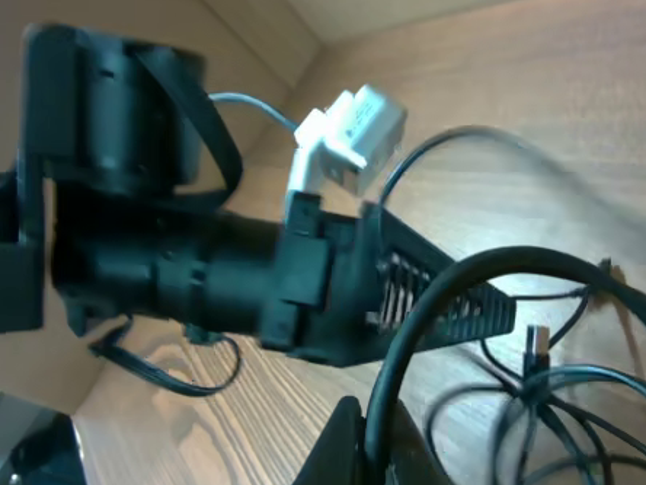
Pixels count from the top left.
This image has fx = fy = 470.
Depth reading at the spot at (464,475)? (in cm) Round it.
=> That's 31 cm.
Is the spot at (246,359) nearer to the camera than the spot at (261,188), or the other way round?
=> The spot at (246,359) is in front.
Which of the two, the spot at (454,437) or the spot at (179,13), is further from the camera?
=> The spot at (179,13) is farther.
